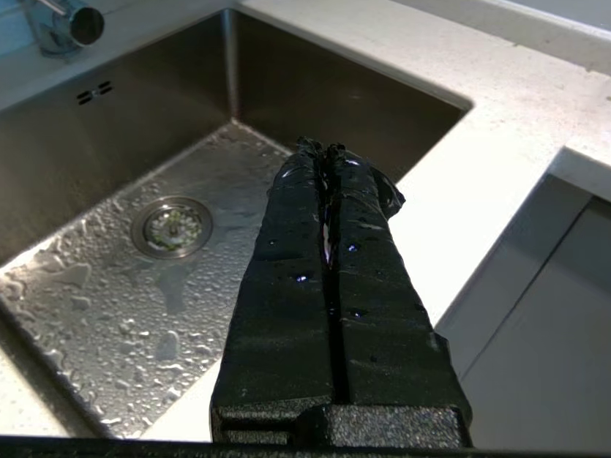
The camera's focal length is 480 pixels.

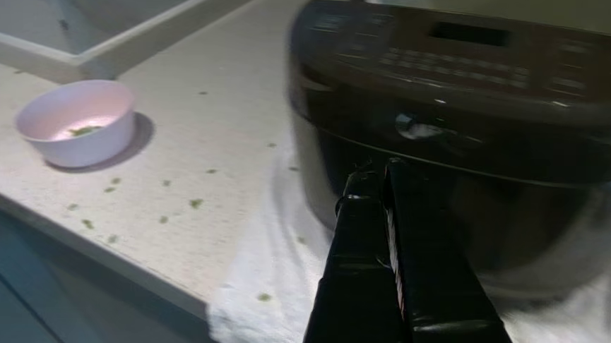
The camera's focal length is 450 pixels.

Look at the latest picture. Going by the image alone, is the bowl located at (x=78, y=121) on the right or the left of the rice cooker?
left
